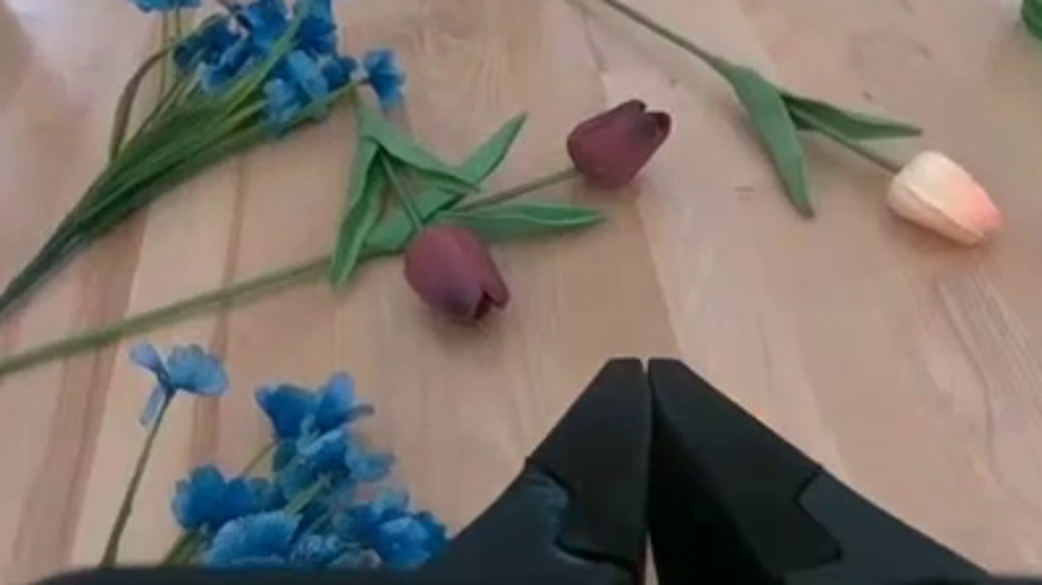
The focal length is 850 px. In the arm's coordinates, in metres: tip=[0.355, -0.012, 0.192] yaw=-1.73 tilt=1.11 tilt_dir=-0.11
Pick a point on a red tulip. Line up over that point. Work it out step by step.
Red tulip: at (615, 137)
Where the gripper would land: below the image
Gap right in the image ≈ -0.007 m
Gap up in the image ≈ 0.236 m
Image right, in the arm's axes = (cos(yaw), sin(yaw)) = (cos(-1.73), sin(-1.73)) = (-0.159, -0.987)
Image up, in the arm's axes = (-sin(yaw), cos(yaw)) = (0.987, -0.159)
Move = gap right × image right + gap up × image up = -0.007 × (-0.159, -0.987) + 0.236 × (0.987, -0.159) = (0.234, -0.031) m
Goal = tip + move = (0.355, -0.012) + (0.234, -0.031) = (0.589, -0.043) m
Length of the move = √(0.234² + (-0.031)²) = 0.236 m
Lined up to begin with (within 0.02 m)? 0.236 ≥ 0.02, so no
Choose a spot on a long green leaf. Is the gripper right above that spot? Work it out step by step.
Long green leaf: at (757, 93)
Where the gripper would land: below the image
Gap right in the image ≈ 0.064 m
Gap up in the image ≈ 0.282 m
Image right, in the arm's axes = (cos(yaw), sin(yaw)) = (cos(-1.73), sin(-1.73)) = (-0.159, -0.987)
Image up, in the arm's axes = (-sin(yaw), cos(yaw)) = (0.987, -0.159)
Move = gap right × image right + gap up × image up = 0.064 × (-0.159, -0.987) + 0.282 × (0.987, -0.159) = (0.268, -0.108) m
Goal = tip + move = (0.355, -0.012) + (0.268, -0.108) = (0.623, -0.120) m
Length of the move = √(0.268² + (-0.108)²) = 0.289 m
Lined up (within 0.02 m)? 0.289 ≥ 0.02, so no
